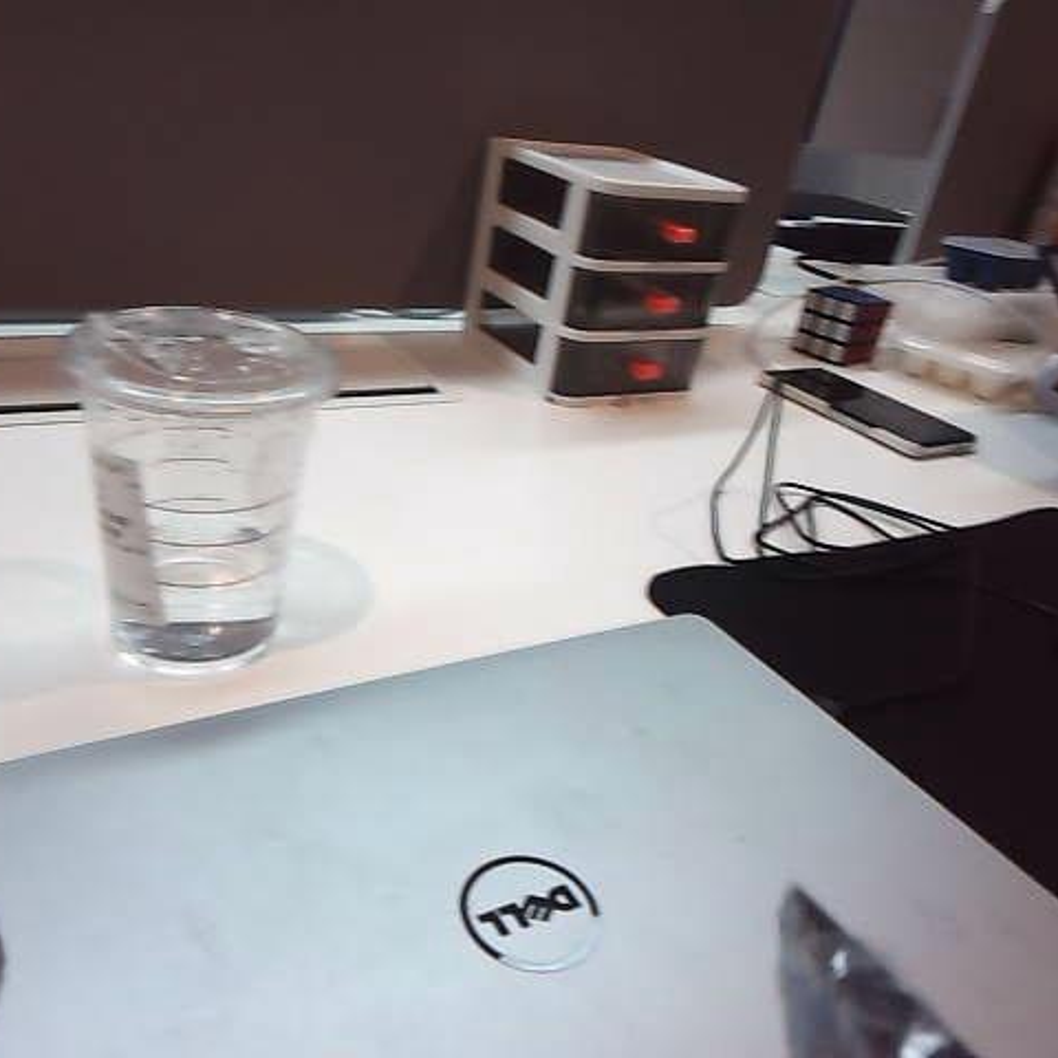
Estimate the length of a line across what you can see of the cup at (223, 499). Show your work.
True span ≈ 13.9 cm
Endpoints: (187, 307), (254, 658)
Span in the image = √((254 - 187)² + (658 - 307)²) = 357 px
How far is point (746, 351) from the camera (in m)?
0.927
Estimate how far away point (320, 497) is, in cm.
54.2
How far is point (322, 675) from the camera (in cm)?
40.0
